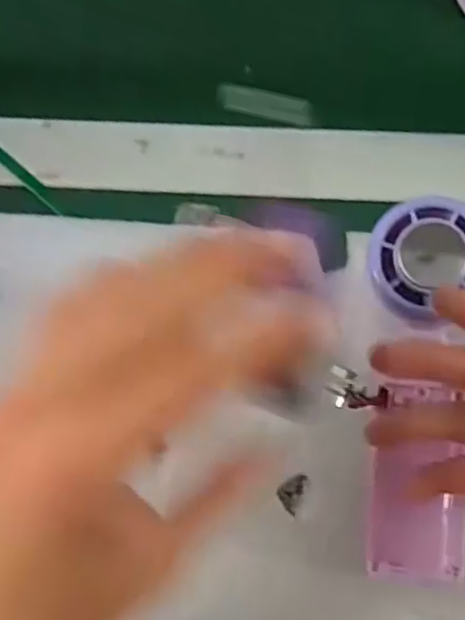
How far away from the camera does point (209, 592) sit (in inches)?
12.16

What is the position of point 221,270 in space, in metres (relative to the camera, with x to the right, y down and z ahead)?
(-0.002, -0.010, 0.189)

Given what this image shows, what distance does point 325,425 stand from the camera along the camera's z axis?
12.86 inches

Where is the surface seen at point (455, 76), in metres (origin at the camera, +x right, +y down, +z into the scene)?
(0.159, -0.164, 0.479)

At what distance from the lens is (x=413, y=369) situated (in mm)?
261

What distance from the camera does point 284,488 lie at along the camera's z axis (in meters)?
0.33

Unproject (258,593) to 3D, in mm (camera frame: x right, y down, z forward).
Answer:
(13, 134, 309)

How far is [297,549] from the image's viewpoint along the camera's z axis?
0.31 metres

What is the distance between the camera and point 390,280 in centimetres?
28.9

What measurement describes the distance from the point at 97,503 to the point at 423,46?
42.0cm

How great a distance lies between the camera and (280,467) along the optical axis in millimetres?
325

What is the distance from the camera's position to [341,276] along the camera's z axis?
0.35m

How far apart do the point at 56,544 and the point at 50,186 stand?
271 mm

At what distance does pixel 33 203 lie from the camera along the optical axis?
1.312 feet
